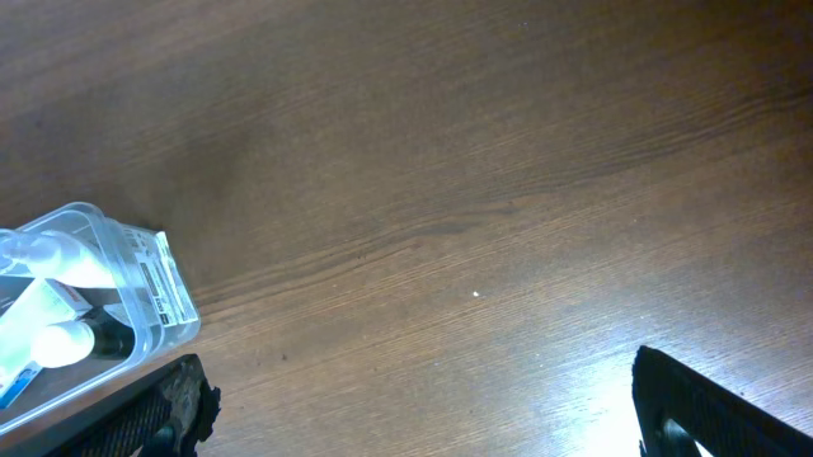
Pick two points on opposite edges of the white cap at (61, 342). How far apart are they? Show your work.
True size ≈ 3.1 cm
Edge pixels: (57, 324), (67, 365)
Size in pixels = sqrt((67 - 57)^2 + (365 - 324)^2) = 42 px
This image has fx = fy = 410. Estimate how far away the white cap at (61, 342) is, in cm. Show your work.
Distance from the camera = focal length * true size / size in pixels = 410 * 3.1 / 42 = 30.3 cm
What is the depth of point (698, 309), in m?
0.374
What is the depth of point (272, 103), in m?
0.417
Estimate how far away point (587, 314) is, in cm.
37.8
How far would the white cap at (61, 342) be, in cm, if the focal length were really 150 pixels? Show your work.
Distance from the camera = focal length * true size / size in pixels = 150 * 3.1 / 42 = 11.1 cm
